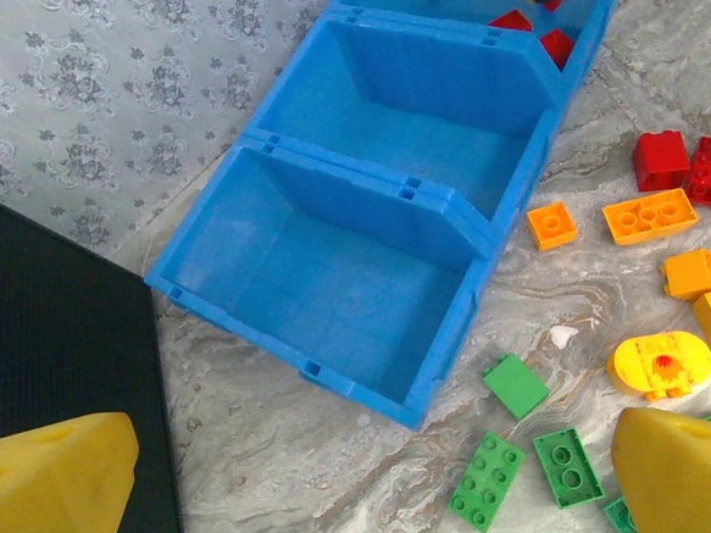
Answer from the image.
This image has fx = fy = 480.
Estimate depth: the surface at x=35, y=138.
Options: 32.2 inches | 17.8 inches | 58.4 inches
17.8 inches
Estimate depth: the surface at x=214, y=386.
Options: 5.2 inches | 9.7 inches | 18.3 inches
18.3 inches
Estimate depth: the surface at x=362, y=489.
Options: 41.7 inches | 25.3 inches | 15.3 inches | 9.3 inches
15.3 inches
Estimate depth: the surface at x=354, y=123.
Options: 29.8 inches | 14.8 inches | 21.0 inches | 42.2 inches
21.0 inches
Estimate depth: the surface at x=367, y=139.
Options: 28.7 inches | 40.2 inches | 56.4 inches | 20.5 inches
20.5 inches
